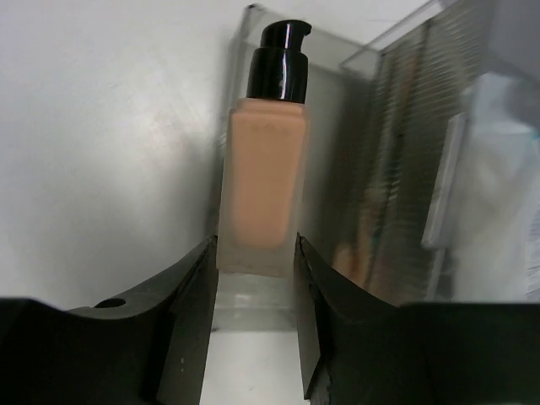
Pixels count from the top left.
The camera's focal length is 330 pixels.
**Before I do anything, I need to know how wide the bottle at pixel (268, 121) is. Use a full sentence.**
The real-world width of the bottle at pixel (268, 121) is close to 2.9 centimeters.

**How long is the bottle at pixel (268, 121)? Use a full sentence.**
Tip to tip, the bottle at pixel (268, 121) measures about 9.6 centimeters.

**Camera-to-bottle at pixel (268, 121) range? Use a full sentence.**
The camera is separated from the bottle at pixel (268, 121) by 11.7 centimeters.

